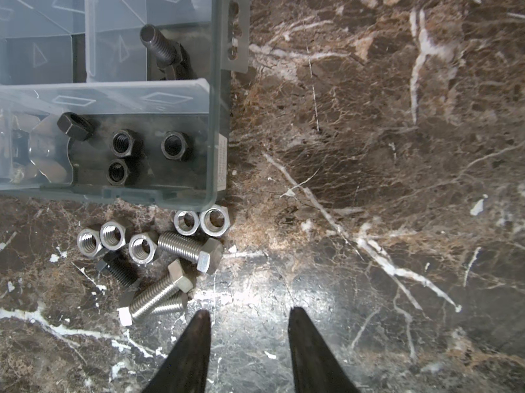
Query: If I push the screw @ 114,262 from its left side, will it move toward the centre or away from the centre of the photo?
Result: Toward the centre
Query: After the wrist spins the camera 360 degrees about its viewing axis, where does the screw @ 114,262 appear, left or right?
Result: Left
